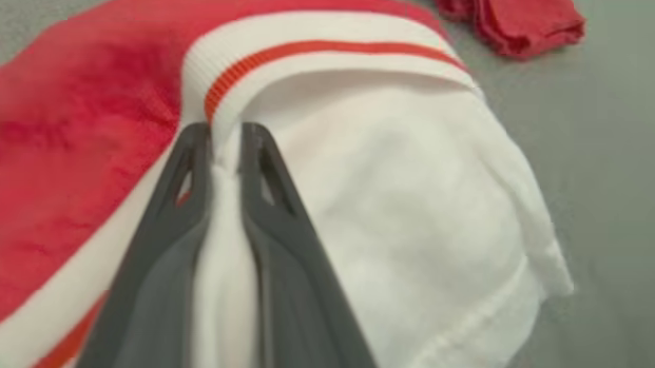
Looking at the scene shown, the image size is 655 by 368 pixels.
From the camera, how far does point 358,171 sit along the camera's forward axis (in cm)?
10.6

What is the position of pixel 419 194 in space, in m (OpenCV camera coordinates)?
(0.018, 0.002, 0.113)

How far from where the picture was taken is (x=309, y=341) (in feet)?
0.21

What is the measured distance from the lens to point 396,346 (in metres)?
0.12

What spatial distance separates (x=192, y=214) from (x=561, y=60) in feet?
1.50

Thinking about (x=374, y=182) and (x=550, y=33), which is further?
(x=550, y=33)

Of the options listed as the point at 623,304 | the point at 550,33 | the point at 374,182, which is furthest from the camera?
the point at 550,33

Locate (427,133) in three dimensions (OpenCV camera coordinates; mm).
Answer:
(21, -11, 116)

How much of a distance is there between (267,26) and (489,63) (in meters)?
0.34

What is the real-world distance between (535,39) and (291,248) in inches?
15.29

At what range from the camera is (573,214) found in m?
0.37

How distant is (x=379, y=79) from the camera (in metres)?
0.11

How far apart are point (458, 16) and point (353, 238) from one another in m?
0.35

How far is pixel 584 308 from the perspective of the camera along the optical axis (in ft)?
1.11

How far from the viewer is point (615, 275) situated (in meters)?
0.37

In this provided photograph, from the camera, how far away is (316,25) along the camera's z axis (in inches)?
4.32

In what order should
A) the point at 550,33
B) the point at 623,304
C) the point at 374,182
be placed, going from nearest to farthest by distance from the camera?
the point at 374,182
the point at 623,304
the point at 550,33

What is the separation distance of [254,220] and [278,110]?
0.104ft

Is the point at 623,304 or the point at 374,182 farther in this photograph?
the point at 623,304

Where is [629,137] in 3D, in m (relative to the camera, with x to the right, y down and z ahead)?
(0.230, -0.039, 0.453)

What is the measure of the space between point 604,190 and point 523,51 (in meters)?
0.11

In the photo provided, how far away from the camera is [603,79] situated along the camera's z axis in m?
0.48

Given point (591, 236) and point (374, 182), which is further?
point (591, 236)
